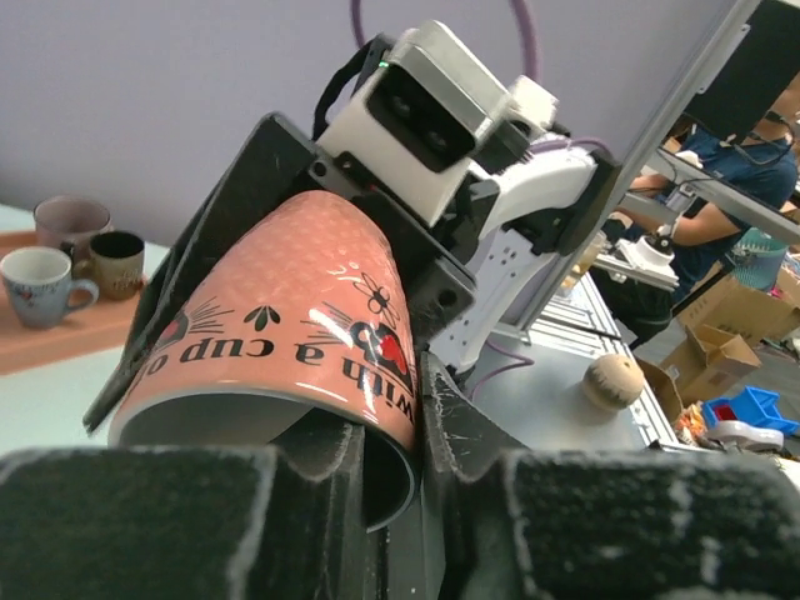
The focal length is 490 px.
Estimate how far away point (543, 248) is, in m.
0.544
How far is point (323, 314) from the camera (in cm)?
11.0
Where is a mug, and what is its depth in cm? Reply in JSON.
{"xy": [38, 280], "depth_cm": 60.6}
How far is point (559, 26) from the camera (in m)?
0.687
